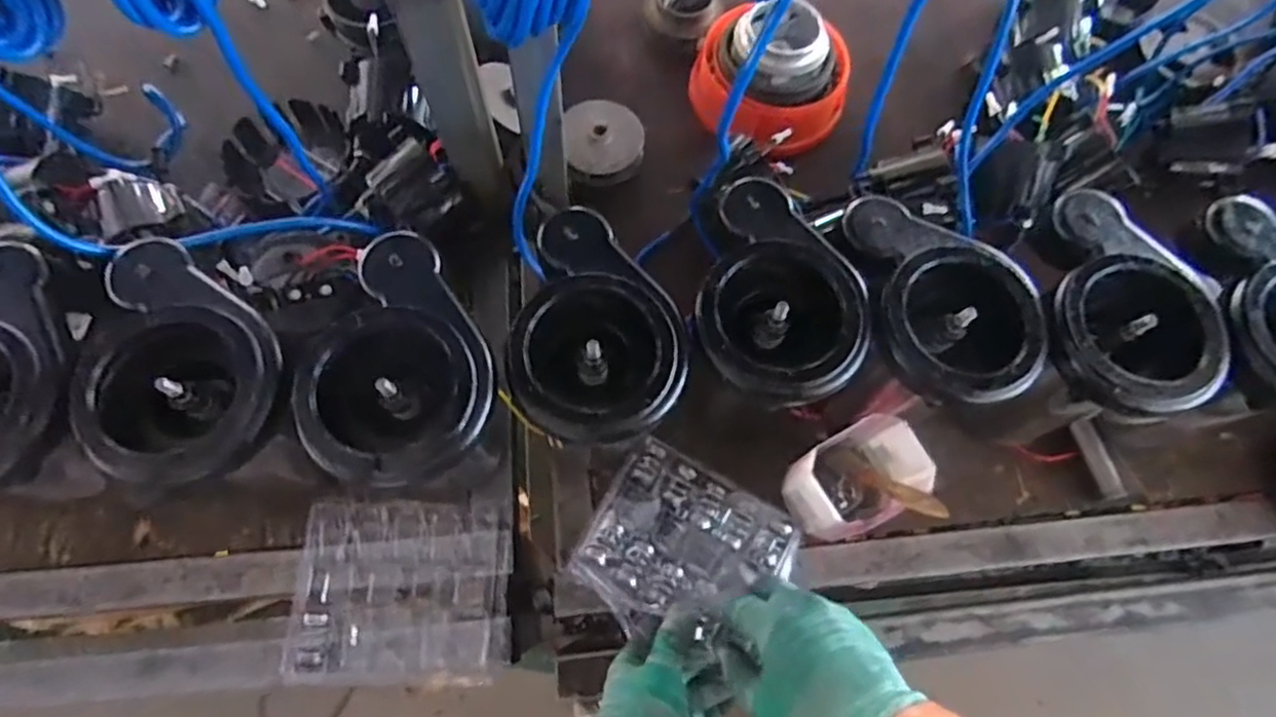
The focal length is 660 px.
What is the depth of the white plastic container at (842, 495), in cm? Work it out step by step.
Edge pixels: (793, 517), (920, 441)
Physical size ≈ 12.2 cm
Size in the image = √((920 − 793)² + (517 − 441)²) = 148 px
Depth = focal length × physical size / size in the image = 660 × 12.2 / 148 = 54.4 cm
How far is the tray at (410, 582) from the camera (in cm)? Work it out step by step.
Edge pixels: (295, 592), (507, 592)
Physical size ≈ 17.2 cm
Size in the image = 507 − 295 = 212 px
Depth = focal length × physical size / size in the image = 660 × 17.2 / 212 = 53.5 cm
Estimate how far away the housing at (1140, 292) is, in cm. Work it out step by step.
Edge pixels: (1116, 198), (1116, 413)
Physical size ≈ 15.7 cm
Size in the image = 413 − 198 = 215 px
Depth = focal length × physical size / size in the image = 660 × 15.7 / 215 = 48.2 cm
